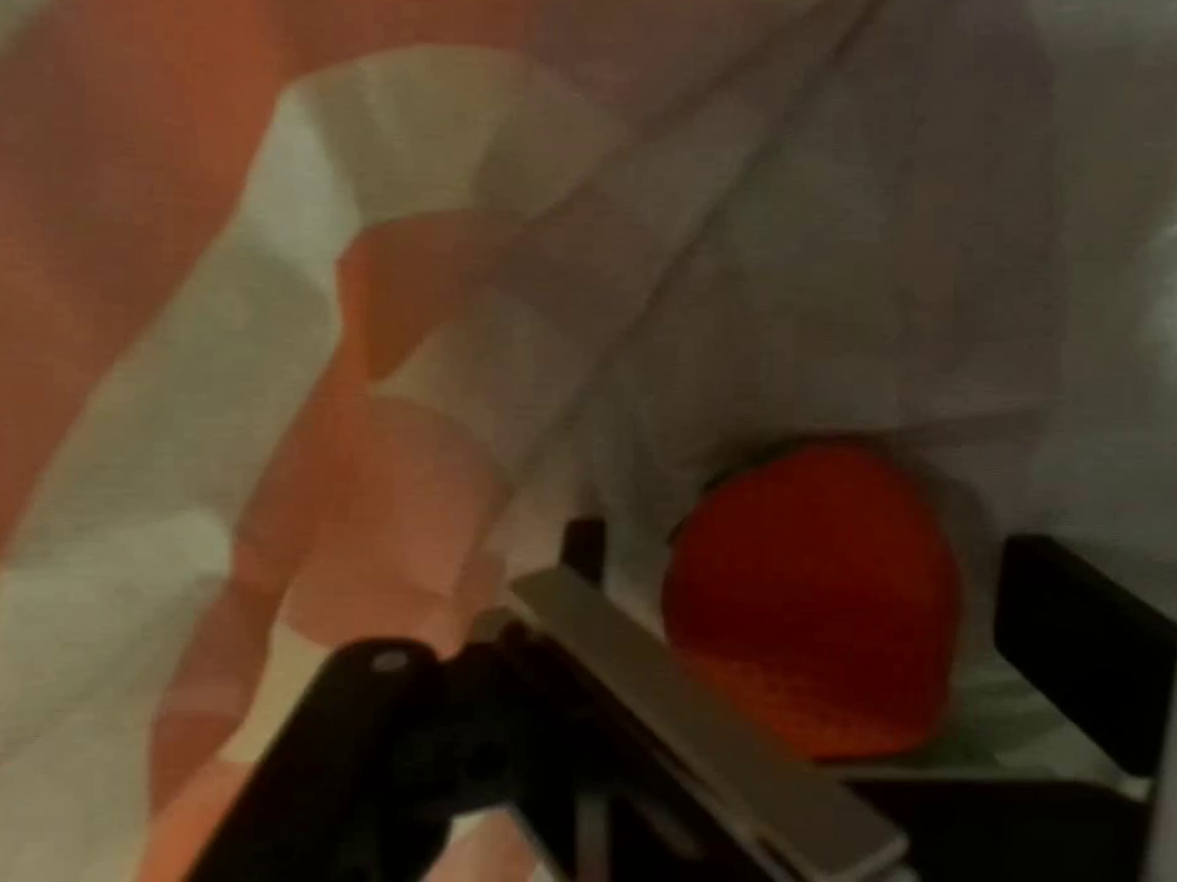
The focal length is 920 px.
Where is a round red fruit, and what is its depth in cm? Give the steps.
Location: (814, 594)
Endpoints: (661, 599), (962, 599)
Size in the image = 962 - 661 = 301 px
True size ~ 4.6 cm
Distance = focal length * true size / size in the image = 920 * 4.6 / 301 = 14.1 cm
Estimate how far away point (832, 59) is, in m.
0.119
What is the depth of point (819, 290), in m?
0.140
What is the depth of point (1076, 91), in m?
0.115
